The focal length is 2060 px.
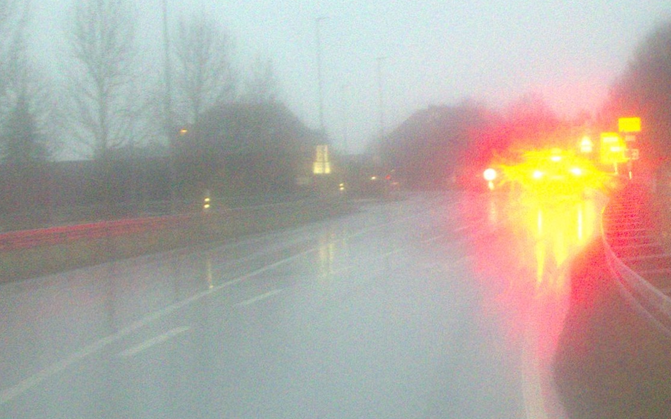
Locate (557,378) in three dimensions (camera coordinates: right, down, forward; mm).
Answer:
(1584, 1197, 14702)

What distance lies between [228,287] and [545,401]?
131 ft

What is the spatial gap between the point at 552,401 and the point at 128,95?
1727 inches

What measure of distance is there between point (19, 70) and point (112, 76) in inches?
569

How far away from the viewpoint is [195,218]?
173ft

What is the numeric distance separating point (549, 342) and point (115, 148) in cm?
3960

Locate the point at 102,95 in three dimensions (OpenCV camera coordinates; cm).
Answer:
(-639, -310, 5640)

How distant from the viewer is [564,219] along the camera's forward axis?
74405mm

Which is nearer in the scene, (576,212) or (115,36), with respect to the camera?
(115,36)

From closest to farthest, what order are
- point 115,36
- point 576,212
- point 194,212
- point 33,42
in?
point 33,42 → point 194,212 → point 115,36 → point 576,212

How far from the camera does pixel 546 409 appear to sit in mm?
13188

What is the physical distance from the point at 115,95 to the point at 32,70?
45.5 ft

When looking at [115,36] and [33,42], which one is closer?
[33,42]

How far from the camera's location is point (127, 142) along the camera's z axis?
56.6 meters

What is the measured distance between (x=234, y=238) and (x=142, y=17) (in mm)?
7631

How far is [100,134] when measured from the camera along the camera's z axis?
56369 mm

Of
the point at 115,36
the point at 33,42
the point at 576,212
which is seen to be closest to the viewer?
the point at 33,42

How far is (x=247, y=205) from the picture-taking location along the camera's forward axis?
52765mm

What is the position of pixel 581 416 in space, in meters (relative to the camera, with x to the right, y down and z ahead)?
(1.50, 1.26, 12.56)

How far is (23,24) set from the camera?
41.2m

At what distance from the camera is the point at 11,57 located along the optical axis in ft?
136

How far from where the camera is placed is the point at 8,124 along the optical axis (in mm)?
41582
